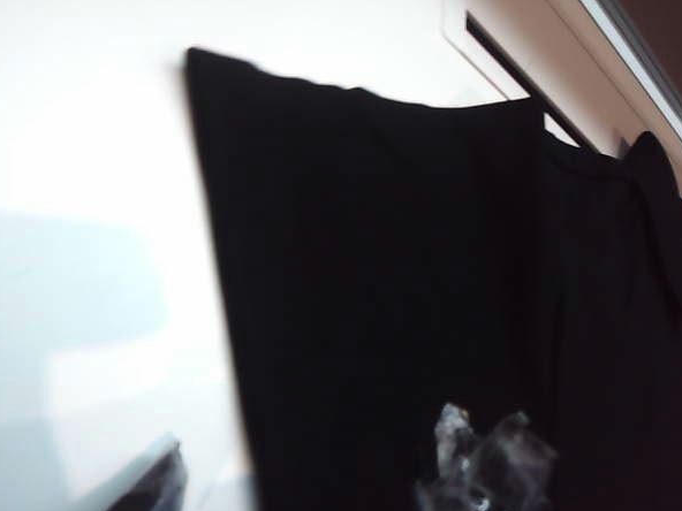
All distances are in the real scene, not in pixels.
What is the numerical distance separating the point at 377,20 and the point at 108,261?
127 mm

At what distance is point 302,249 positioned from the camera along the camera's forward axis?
136 mm

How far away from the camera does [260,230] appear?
0.128 meters

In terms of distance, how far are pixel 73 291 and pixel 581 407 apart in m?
0.194

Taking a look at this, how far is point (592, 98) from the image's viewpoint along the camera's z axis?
0.316m

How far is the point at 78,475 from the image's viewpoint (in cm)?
9.0

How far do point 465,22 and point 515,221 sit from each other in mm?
92

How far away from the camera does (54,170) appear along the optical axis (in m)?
0.098

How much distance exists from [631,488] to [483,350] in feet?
0.386

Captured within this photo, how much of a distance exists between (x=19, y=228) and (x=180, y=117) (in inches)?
1.67

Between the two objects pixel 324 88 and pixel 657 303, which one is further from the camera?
pixel 657 303

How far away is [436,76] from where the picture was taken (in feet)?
0.651

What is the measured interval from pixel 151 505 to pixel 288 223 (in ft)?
0.239

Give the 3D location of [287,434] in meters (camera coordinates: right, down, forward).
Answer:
(-0.012, 0.041, 0.119)

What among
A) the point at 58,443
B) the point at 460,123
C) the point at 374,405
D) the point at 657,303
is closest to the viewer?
the point at 58,443

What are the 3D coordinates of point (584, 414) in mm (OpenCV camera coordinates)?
(99, 65, 213)

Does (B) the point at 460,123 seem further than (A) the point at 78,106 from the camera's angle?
Yes

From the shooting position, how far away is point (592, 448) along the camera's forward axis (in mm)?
212

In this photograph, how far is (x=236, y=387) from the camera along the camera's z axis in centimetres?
11.4

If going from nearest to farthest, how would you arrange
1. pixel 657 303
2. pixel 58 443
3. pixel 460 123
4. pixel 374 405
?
pixel 58 443
pixel 374 405
pixel 460 123
pixel 657 303

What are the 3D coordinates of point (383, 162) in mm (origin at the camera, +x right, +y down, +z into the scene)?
(13, -29, 165)

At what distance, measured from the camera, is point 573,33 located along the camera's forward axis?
0.317 metres
